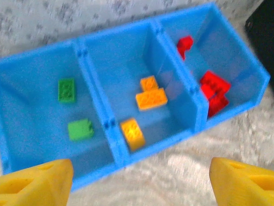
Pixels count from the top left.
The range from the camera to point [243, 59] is 0.348m.
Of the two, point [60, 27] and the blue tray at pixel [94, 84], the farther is point [60, 27].
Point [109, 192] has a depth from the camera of 0.330m.
